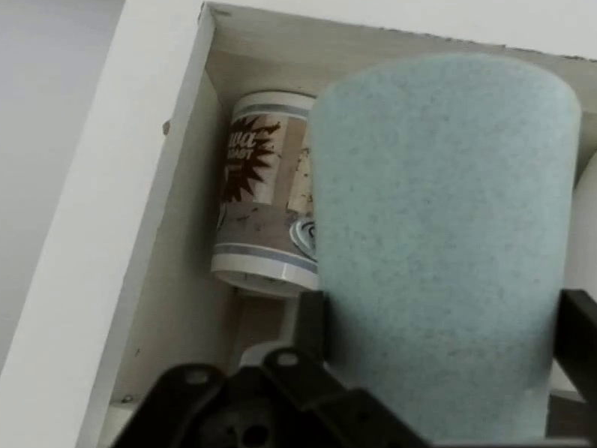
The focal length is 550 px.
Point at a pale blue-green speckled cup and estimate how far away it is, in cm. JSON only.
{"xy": [445, 131], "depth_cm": 13.9}
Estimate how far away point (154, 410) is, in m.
0.102
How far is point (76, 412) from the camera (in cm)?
21.7
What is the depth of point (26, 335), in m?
0.226
